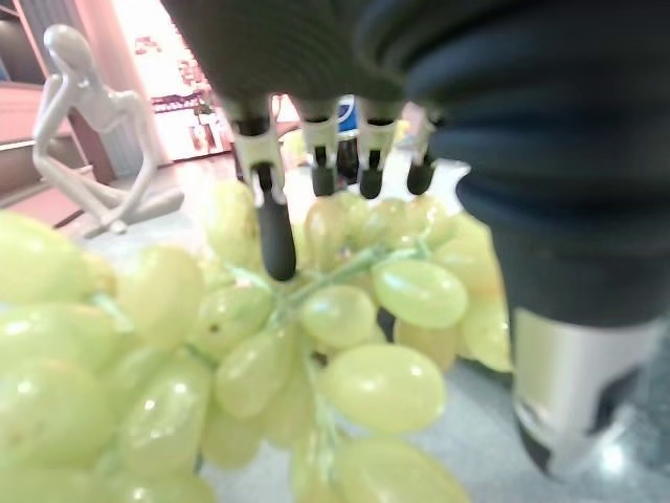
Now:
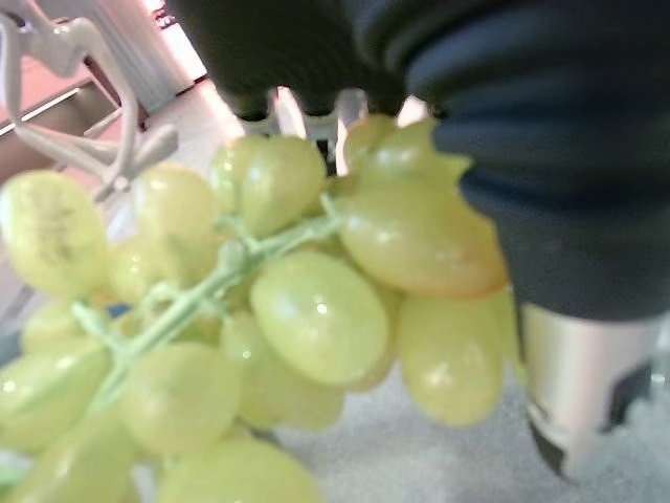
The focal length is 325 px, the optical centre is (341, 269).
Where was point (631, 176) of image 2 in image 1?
on the gripper
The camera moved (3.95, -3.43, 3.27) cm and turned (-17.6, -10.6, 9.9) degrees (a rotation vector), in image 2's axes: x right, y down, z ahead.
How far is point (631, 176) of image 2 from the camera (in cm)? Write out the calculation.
In image 1: it moves with the camera, so can't triangulate
Depth by eye: about 3.5 cm
